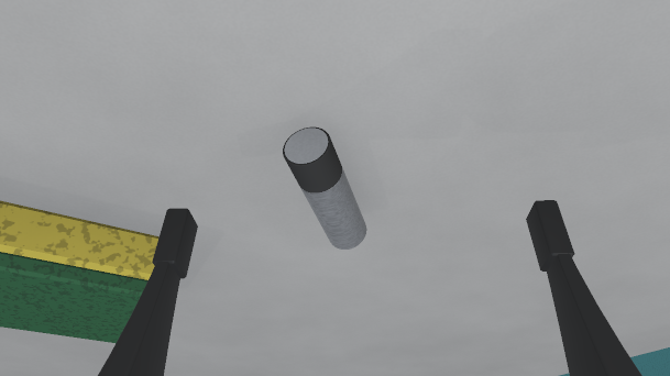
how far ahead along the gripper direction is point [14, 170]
Point [14, 170] is 2.1 cm ahead.
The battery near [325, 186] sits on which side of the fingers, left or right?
The answer is left.
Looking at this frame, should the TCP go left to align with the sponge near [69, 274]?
yep
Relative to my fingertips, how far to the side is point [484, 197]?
About 4.5 cm right.
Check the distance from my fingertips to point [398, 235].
Looks like 5.7 cm.
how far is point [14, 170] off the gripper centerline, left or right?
11.2 cm left or so.
